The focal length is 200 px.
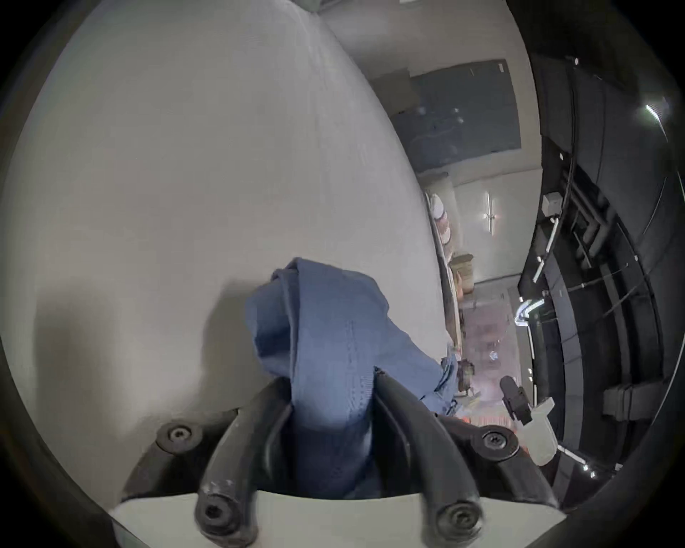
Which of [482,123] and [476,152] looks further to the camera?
[476,152]

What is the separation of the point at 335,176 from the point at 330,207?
5.3 centimetres

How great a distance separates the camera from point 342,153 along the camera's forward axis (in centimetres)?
26.1

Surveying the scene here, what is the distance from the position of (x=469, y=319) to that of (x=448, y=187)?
5955 millimetres

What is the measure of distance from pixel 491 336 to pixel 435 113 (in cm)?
705.5

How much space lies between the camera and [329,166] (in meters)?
0.222

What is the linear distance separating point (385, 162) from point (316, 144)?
0.357 meters

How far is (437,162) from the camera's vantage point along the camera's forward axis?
102.91 inches

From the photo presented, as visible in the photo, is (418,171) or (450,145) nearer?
(450,145)

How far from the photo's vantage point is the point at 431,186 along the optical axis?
9.104 feet

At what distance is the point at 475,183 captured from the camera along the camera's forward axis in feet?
8.985

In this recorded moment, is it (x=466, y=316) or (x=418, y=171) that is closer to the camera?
(x=418, y=171)

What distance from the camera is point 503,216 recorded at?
3.132 metres

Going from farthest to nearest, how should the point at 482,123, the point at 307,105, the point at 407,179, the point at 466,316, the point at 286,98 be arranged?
1. the point at 466,316
2. the point at 482,123
3. the point at 407,179
4. the point at 307,105
5. the point at 286,98

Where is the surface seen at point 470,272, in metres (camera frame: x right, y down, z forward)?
(3.381, -0.028, 4.726)

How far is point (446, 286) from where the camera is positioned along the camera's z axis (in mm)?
2038

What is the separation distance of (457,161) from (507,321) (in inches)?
225.84

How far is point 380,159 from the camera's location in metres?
0.454

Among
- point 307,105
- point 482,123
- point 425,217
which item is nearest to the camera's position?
point 307,105

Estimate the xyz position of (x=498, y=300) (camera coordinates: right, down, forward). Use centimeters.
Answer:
(545.9, 93.0, 574.9)

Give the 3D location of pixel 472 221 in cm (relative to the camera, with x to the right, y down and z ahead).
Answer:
(257.3, -103.9, 344.5)

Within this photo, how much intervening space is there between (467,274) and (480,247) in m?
1.047

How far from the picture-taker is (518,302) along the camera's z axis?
16.534 feet
